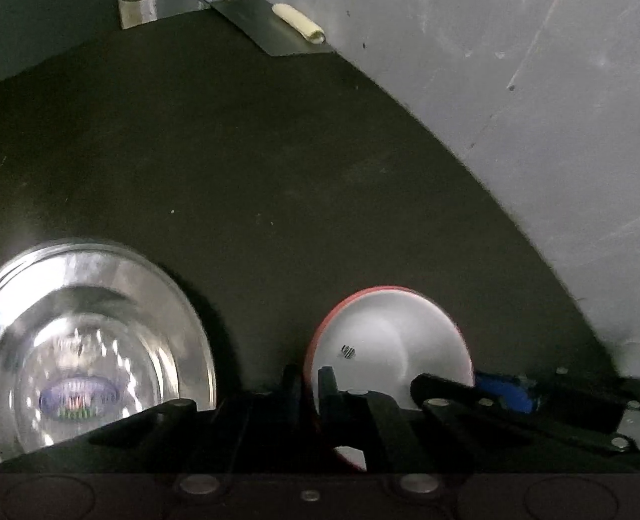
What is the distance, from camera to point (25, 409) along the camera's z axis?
5.80 inches

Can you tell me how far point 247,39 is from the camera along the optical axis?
372mm

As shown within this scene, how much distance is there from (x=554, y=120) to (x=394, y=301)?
0.194 meters

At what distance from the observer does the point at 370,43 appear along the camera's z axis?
1.125ft

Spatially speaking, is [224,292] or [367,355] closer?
[367,355]

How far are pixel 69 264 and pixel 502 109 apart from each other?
0.328 meters

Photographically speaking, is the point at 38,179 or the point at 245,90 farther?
the point at 245,90

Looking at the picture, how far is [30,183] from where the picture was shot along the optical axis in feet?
0.761

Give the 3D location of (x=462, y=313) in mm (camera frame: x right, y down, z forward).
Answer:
(97, 35, 239)

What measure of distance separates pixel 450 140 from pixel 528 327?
18.4 cm

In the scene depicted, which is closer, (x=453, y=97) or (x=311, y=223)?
(x=311, y=223)

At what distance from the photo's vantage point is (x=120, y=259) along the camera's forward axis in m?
0.182

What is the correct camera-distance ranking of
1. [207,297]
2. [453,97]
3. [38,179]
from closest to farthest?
[207,297] < [38,179] < [453,97]

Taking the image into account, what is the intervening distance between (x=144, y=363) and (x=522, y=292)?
0.265m

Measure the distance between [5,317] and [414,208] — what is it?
290 millimetres

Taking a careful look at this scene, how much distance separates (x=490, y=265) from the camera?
0.264 meters

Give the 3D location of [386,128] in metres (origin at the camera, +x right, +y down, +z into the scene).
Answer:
(0.061, -0.120, 0.322)

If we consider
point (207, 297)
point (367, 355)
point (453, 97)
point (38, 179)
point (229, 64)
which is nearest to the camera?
point (367, 355)

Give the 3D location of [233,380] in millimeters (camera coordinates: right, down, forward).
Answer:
(-47, 65, 192)

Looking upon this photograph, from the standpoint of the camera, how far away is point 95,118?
27.6 cm

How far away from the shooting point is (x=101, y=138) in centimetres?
26.4

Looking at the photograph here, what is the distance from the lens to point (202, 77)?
32.2 cm

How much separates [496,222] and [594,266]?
0.309 ft
